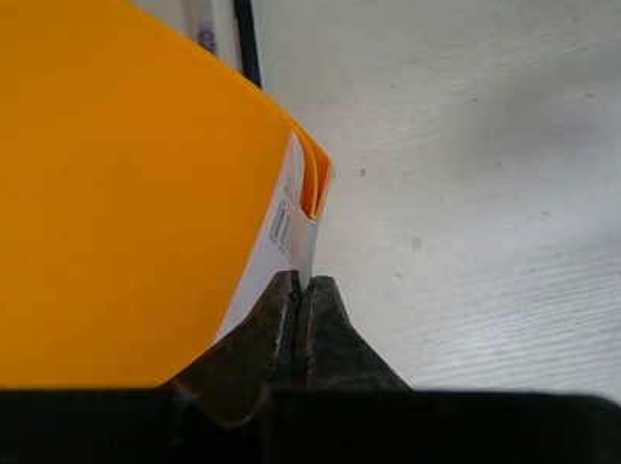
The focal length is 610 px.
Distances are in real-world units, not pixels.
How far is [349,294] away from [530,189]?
106 mm

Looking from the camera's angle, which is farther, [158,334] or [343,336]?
[158,334]

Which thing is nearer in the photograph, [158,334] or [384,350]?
[158,334]

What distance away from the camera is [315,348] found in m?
0.10

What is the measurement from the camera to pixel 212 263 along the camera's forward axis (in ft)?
0.56

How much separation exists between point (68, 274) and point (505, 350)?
0.729ft

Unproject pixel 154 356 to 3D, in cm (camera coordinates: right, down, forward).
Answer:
(-4.4, 3.5, 17.3)

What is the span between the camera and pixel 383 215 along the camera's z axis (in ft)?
1.01

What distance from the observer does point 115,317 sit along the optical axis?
171 millimetres

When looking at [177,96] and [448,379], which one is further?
[448,379]

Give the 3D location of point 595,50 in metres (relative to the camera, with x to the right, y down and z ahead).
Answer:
(0.145, -0.092, 0.301)

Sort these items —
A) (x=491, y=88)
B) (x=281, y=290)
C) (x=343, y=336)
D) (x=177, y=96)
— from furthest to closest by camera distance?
(x=491, y=88) > (x=177, y=96) > (x=281, y=290) > (x=343, y=336)

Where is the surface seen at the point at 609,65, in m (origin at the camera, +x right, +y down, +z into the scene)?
(0.152, -0.085, 0.301)

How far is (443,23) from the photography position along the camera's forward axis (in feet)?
1.00

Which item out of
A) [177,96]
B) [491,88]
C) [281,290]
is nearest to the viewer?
[281,290]

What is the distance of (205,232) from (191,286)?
0.62 inches

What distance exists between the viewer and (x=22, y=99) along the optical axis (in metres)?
0.16

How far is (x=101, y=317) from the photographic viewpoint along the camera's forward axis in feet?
0.56

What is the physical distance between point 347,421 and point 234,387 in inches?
1.96

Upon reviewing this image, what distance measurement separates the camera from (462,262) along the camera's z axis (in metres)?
0.31

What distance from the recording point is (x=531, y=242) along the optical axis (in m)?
0.30

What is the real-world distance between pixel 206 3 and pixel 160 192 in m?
0.18

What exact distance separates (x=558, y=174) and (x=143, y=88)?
0.22 m
